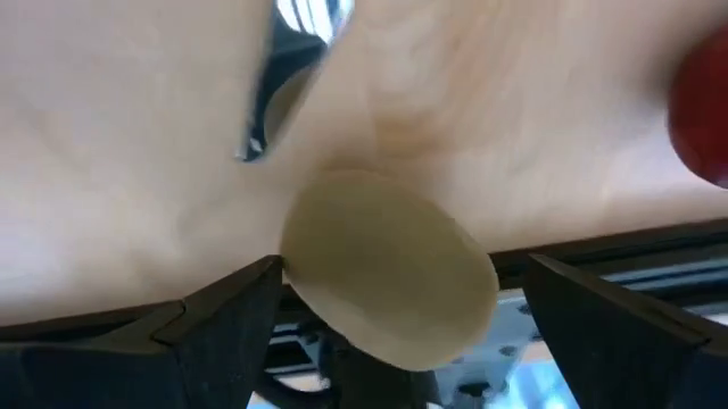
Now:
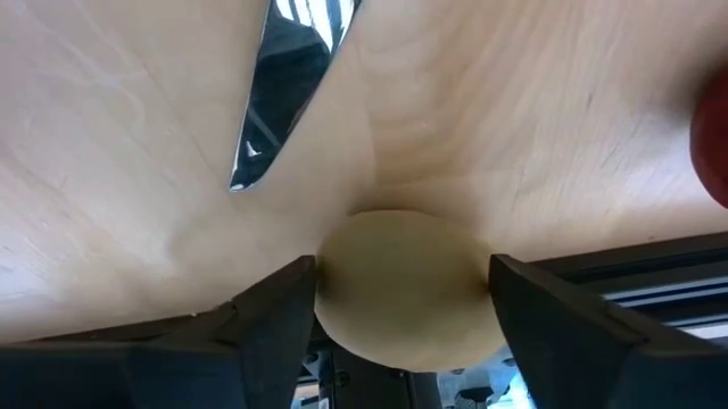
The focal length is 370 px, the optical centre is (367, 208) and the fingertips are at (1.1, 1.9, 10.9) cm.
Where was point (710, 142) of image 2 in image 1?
[688, 112]
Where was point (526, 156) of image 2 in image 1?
[515, 134]
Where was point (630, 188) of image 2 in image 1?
[615, 171]
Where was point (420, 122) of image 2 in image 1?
[417, 96]
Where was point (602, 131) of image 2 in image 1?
[585, 110]
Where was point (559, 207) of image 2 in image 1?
[547, 190]
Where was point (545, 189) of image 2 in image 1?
[533, 170]
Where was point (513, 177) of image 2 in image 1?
[503, 157]
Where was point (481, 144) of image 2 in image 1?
[474, 120]
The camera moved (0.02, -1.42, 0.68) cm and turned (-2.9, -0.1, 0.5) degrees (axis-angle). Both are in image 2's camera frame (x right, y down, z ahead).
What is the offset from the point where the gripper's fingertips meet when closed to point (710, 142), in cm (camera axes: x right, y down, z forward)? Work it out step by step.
Same point in image 1: (688, 112)
Lens distortion: small
Corrected for the turn = (688, 112) rotated by (2.9, 0.1, -0.5) degrees = (693, 89)
Disparity in y = 89 − 142 = -53 px
Pixels from centre = 89 − 208 = -119 px
Depth = (focal length × move down − pixels from centre × move ahead) ÷ disparity = (370 × (-1.42) − (-119) × 0.68) ÷ (-53) = (-525.4 − (-80.92)) ÷ (-53) = -444.48 ÷ (-53) = 8.4 cm
Right of the camera = (x − centre x) × depth ÷ focal length = (710 − 367) × 8.4 ÷ 370 = 7.8 cm
Down from the camera = (y − centre y) × depth ÷ focal length = (142 − 208) × 8.4 ÷ 370 = -1.5 cm
From the fingertips = (right, down, depth) − fingertips = (7.8, -1.5, 8.4) − (1.1, 1.9, 10.9) = (6.7, -3.4, -2.5) cm
Is that point where the fingertips would close? no
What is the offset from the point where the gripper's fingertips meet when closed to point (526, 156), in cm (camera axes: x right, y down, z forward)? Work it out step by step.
Same point in image 1: (515, 134)
Lens distortion: small
Corrected for the turn = (515, 134) rotated by (2.9, 0.1, -0.5) degrees = (517, 113)
Disparity in y = 113 − 156 = -43 px
Pixels from centre = 113 − 208 = -95 px
Depth = (focal length × move down − pixels from centre × move ahead) ÷ disparity = (370 × (-1.42) − (-95) × 0.68) ÷ (-43) = (-525.4 − (-64.6)) ÷ (-43) = -460.8 ÷ (-43) = 10.7 cm
Right of the camera = (x − centre x) × depth ÷ focal length = (526 − 367) × 10.7 ÷ 370 = 4.6 cm
Down from the camera = (y − centre y) × depth ÷ focal length = (156 − 208) × 10.7 ÷ 370 = -1.5 cm
From the fingertips = (right, down, depth) − fingertips = (4.6, -1.5, 10.7) − (1.1, 1.9, 10.9) = (3.5, -3.4, -0.2) cm
Is that point where the fingertips would close? no
